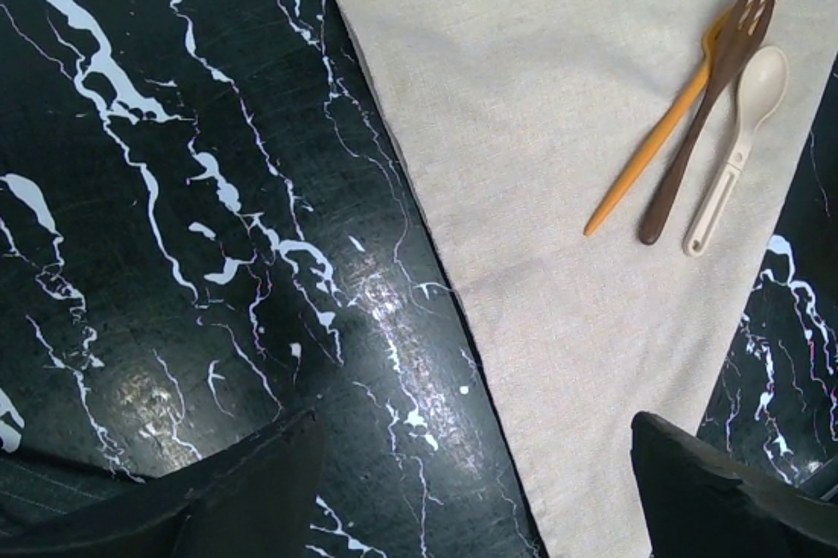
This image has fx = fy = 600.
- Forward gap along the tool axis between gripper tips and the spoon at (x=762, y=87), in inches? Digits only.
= 10.6
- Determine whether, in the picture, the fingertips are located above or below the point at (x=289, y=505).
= above
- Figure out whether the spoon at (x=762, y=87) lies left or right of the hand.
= right
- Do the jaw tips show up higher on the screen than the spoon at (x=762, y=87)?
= no
